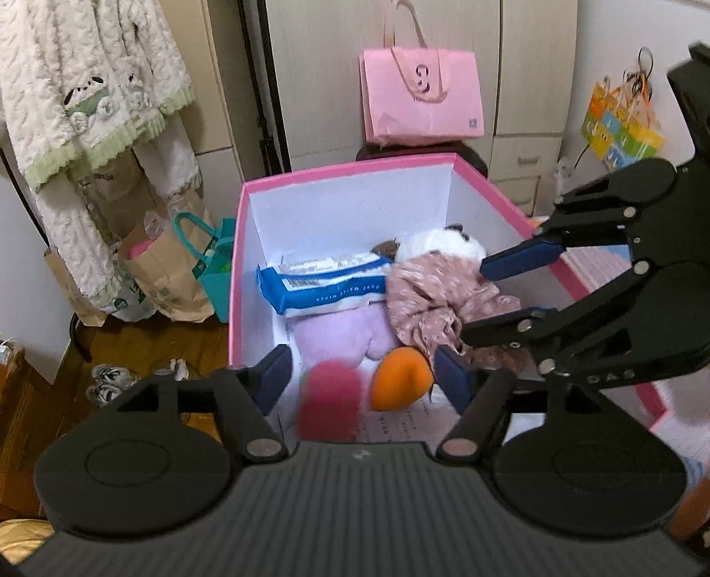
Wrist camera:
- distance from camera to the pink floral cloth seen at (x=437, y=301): 8.7 in
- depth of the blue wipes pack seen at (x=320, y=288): 9.2 in
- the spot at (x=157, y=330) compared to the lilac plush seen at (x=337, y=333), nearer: the lilac plush seen at (x=337, y=333)
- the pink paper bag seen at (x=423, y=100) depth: 29.2 in
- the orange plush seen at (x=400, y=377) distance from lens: 8.6 in
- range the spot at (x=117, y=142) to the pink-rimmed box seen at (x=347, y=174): 22.9 in
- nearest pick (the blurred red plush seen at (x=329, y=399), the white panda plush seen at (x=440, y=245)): the blurred red plush
